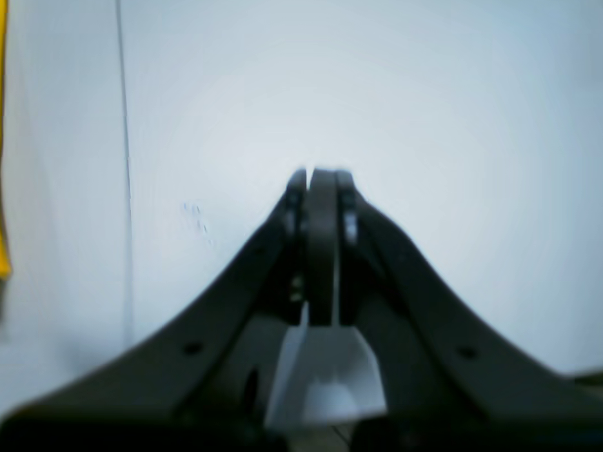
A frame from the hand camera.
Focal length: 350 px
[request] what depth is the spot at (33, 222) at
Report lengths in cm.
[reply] Approximately 21.9 cm.
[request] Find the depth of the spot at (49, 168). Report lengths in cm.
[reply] It's roughly 22.5 cm from the lens.
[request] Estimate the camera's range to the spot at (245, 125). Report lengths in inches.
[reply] 9.3 in.
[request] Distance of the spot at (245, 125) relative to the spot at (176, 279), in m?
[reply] 0.106 m or so.
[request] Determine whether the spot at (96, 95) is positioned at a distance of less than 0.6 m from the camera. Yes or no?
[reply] yes
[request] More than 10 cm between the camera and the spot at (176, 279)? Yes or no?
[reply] yes
